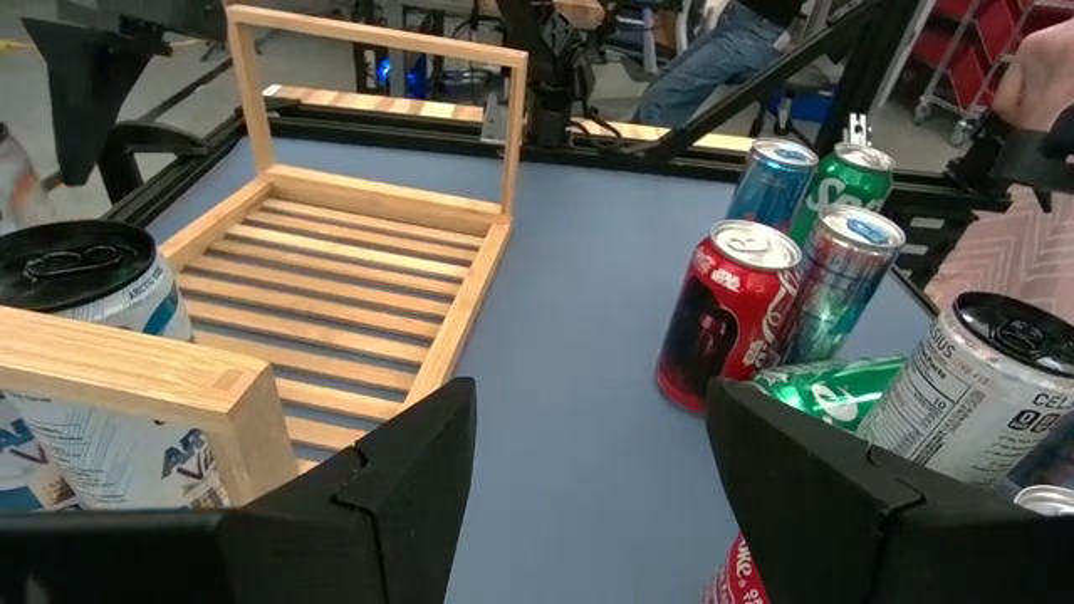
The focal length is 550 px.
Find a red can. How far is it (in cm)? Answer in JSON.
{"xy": [740, 286], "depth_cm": 31.3}
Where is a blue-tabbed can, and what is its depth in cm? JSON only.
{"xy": [781, 160], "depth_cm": 41.1}
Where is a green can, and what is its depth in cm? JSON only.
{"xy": [851, 182], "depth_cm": 45.5}
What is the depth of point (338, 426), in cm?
32.5
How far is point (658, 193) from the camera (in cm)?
66.3
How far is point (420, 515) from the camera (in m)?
0.072
